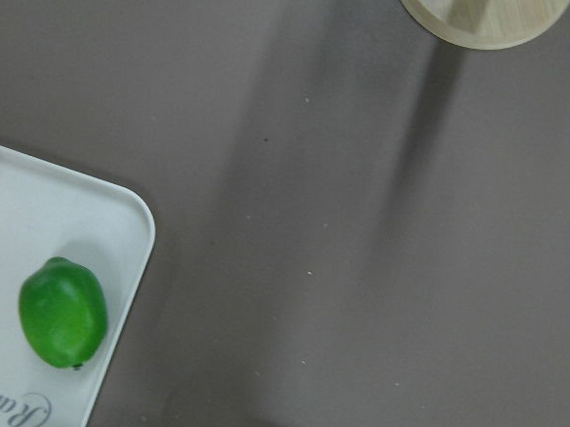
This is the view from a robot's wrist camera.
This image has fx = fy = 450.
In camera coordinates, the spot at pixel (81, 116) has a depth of 34.1 cm.
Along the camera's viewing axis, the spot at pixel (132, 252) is 32.9 cm out.
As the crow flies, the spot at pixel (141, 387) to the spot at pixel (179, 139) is 18.2 cm.
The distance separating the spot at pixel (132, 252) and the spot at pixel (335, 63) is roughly 20.8 cm.
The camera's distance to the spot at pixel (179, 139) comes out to 33.9 cm.
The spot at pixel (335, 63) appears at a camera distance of 34.4 cm.
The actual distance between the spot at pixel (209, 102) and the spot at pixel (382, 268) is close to 17.9 cm.
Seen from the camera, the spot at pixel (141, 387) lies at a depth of 32.4 cm.
